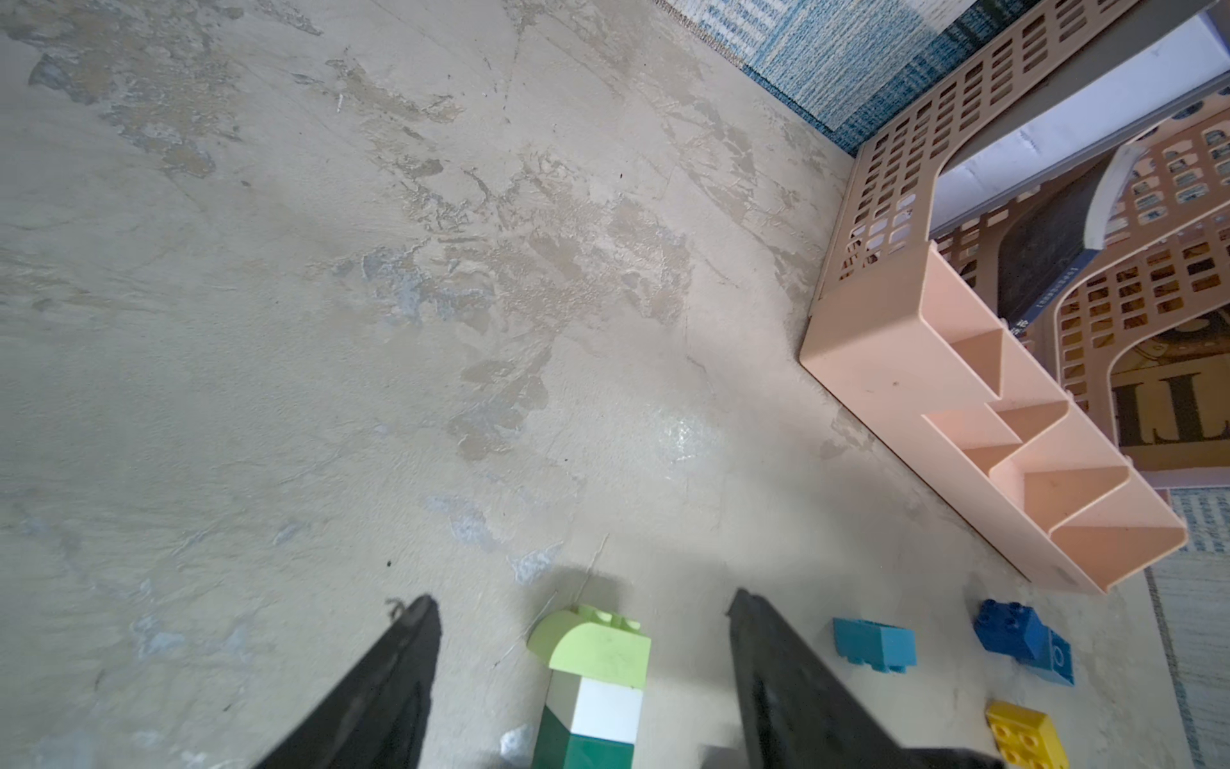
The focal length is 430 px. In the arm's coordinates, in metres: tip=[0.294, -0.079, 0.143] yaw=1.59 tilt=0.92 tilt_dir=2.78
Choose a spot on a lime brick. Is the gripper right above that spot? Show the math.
Lime brick: at (599, 650)
Spot straight below the gripper: (477, 581)
Offset right in the picture ≈ 0.049 m
Offset up in the picture ≈ -0.025 m
Picture right, in the arm's axes = (cos(yaw), sin(yaw)) = (cos(1.59), sin(1.59)) = (-0.019, 1.000)
Picture up, in the arm's axes = (-sin(yaw), cos(yaw)) = (-1.000, -0.019)
Move = offset right × picture right + offset up × picture up = 0.049 × (-0.019, 1.000) + (-0.025) × (-1.000, -0.019) = (0.024, 0.049) m
Target = tip + move = (0.294, -0.079) + (0.024, 0.049) = (0.318, -0.030) m
Length of the move = √(0.024² + 0.049²) = 0.055 m
Lined up (within 0.02 m)? 0.055 ≥ 0.02, so no
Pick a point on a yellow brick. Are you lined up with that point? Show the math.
Yellow brick: at (1024, 735)
Spot straight below the gripper: (477, 581)
Offset right in the picture ≈ 0.381 m
Offset up in the picture ≈ -0.102 m
Picture right, in the arm's axes = (cos(yaw), sin(yaw)) = (cos(1.59), sin(1.59)) = (-0.019, 1.000)
Picture up, in the arm's axes = (-sin(yaw), cos(yaw)) = (-1.000, -0.019)
Move = offset right × picture right + offset up × picture up = 0.381 × (-0.019, 1.000) + (-0.102) × (-1.000, -0.019) = (0.095, 0.383) m
Target = tip + move = (0.294, -0.079) + (0.095, 0.383) = (0.389, 0.304) m
Length of the move = √(0.095² + 0.383²) = 0.395 m
Lined up (within 0.02 m)? 0.395 ≥ 0.02, so no
